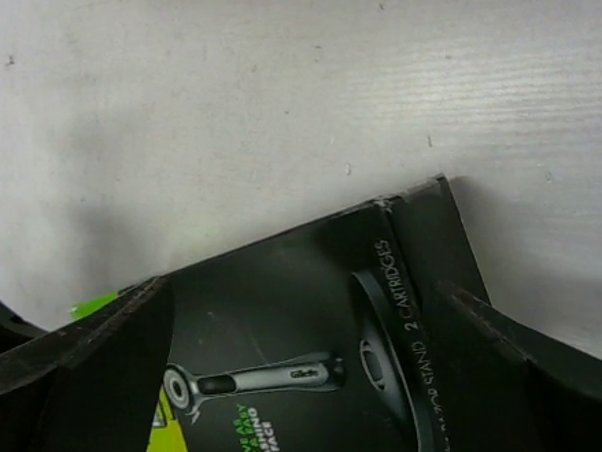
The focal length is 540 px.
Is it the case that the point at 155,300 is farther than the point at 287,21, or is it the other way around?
the point at 287,21

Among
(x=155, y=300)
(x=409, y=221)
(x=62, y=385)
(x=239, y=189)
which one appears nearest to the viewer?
(x=62, y=385)

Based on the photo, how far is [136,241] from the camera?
0.33 meters

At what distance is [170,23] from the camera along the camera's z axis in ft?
0.94

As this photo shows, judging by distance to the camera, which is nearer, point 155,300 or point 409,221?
point 155,300

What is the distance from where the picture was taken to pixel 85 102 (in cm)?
34.3

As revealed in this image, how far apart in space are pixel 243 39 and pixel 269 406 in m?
0.17

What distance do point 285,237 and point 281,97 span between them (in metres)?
0.09

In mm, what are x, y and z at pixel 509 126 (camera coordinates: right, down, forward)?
(74, -35, 191)

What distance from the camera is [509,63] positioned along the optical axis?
0.19 meters

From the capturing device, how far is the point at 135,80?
312mm

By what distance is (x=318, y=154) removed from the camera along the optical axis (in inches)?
9.49

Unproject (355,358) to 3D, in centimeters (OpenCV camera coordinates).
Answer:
(1.8, 4.2, 17.5)

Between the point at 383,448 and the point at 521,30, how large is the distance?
148 mm

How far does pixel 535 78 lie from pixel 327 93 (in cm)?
8.6

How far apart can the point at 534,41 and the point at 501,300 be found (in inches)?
3.65

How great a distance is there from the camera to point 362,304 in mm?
168

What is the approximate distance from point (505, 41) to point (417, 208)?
0.247 ft

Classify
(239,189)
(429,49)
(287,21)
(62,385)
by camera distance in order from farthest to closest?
(239,189) → (287,21) → (429,49) → (62,385)

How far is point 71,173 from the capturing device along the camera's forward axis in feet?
1.19

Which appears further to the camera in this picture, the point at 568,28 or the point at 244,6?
the point at 244,6

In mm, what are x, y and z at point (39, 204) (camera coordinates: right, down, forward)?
(-192, -16, 393)

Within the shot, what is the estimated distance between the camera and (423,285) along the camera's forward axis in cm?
15.4
